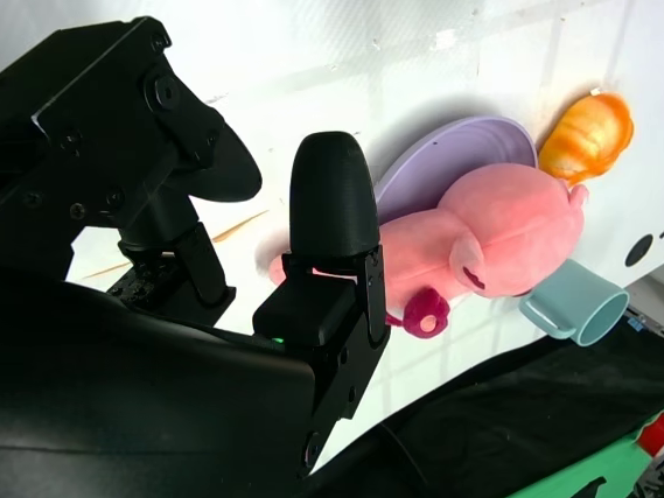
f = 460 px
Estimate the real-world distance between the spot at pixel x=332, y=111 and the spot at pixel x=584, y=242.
about 0.441 metres
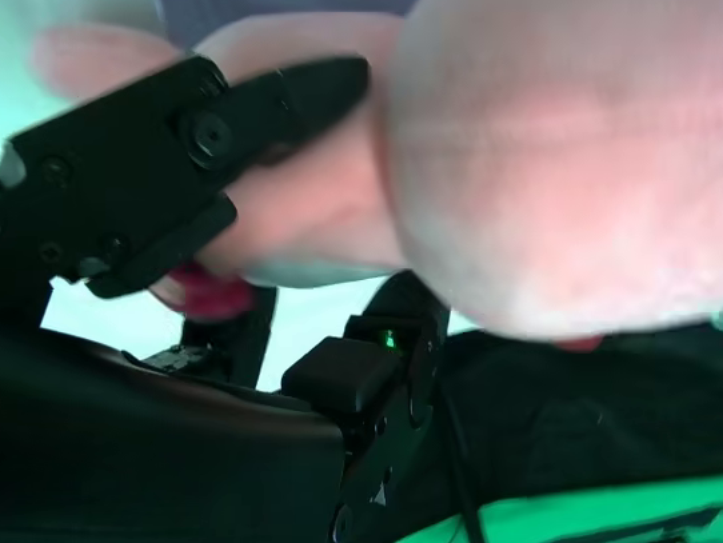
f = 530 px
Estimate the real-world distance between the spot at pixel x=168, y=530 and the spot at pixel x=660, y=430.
about 0.767 metres
